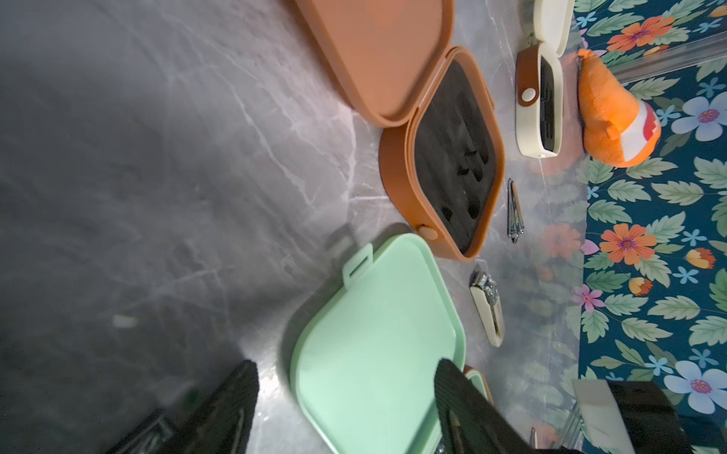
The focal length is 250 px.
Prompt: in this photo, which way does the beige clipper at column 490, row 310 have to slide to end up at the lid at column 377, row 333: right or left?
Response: left

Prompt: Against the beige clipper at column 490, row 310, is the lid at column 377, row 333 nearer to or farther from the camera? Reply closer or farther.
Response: closer

